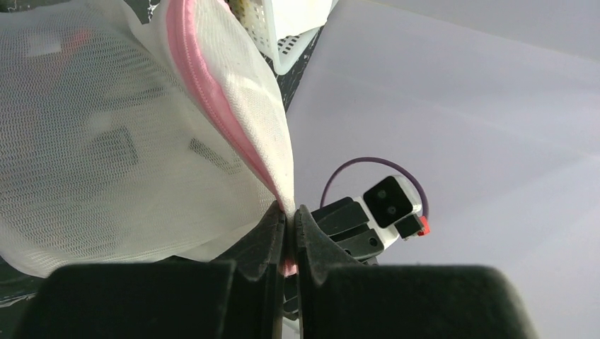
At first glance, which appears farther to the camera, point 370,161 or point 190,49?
point 370,161

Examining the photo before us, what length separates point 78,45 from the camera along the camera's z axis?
0.654 feet

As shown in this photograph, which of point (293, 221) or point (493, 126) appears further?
point (493, 126)

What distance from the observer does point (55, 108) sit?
0.622 ft

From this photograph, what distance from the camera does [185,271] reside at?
0.033 metres

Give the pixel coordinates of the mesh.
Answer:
(120, 140)

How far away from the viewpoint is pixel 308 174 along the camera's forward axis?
85.9 cm

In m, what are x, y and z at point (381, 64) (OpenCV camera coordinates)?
(0.243, -0.304, 0.858)

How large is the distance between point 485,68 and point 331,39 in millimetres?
424

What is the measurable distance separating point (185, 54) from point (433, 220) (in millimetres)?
772

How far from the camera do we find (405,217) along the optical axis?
11.54 inches

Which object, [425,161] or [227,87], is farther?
[425,161]

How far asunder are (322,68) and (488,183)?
53.9 centimetres

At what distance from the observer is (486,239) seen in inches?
28.66

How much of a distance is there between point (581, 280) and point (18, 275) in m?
0.996

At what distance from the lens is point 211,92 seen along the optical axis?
0.120 m

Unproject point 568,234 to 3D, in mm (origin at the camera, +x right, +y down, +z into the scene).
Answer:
(622, 140, 686)

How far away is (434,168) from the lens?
781 mm
